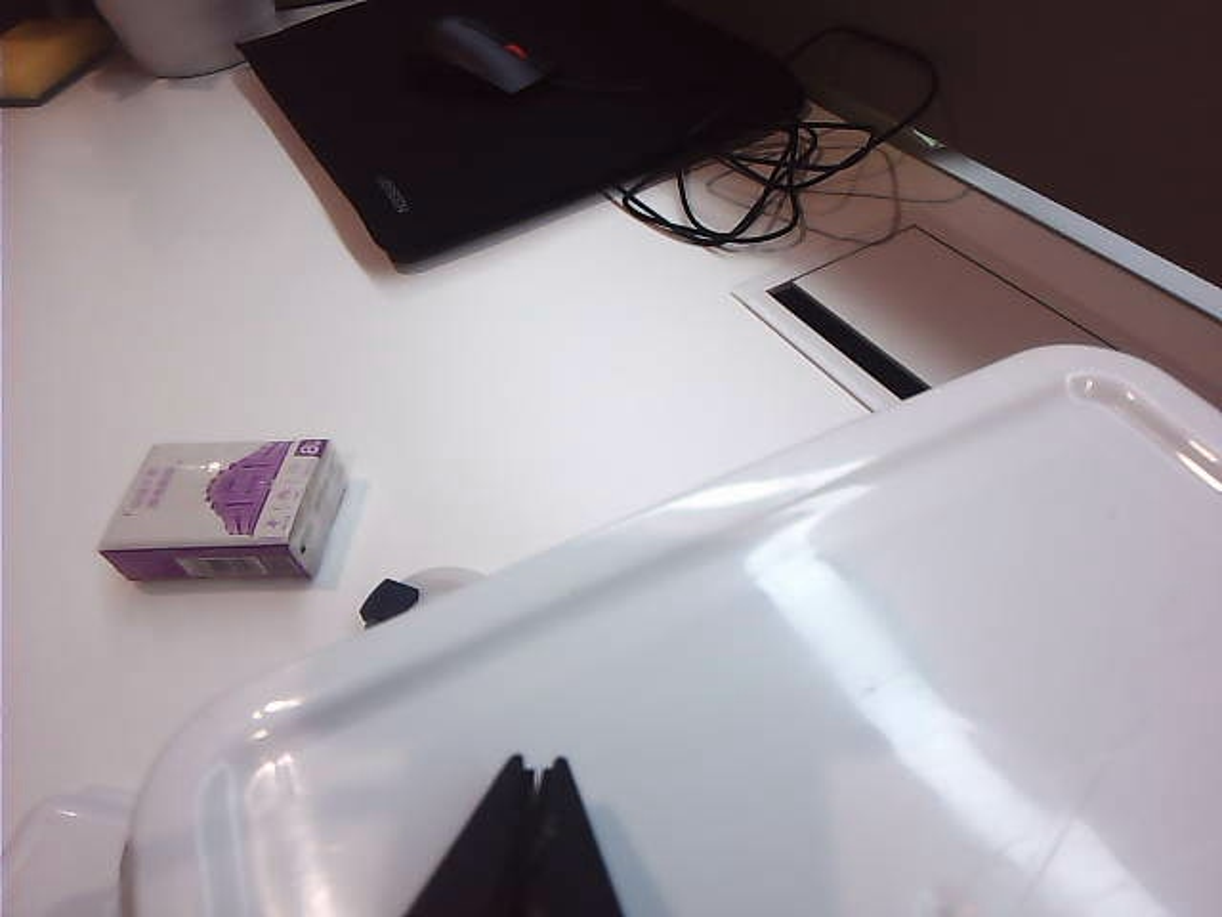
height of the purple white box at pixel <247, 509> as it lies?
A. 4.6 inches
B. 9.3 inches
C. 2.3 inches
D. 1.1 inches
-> D
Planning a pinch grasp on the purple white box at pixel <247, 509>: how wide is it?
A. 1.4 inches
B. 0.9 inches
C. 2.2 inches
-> C
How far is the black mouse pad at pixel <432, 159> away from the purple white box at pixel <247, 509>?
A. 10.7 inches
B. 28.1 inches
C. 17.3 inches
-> A
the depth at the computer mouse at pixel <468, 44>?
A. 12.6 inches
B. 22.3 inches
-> B
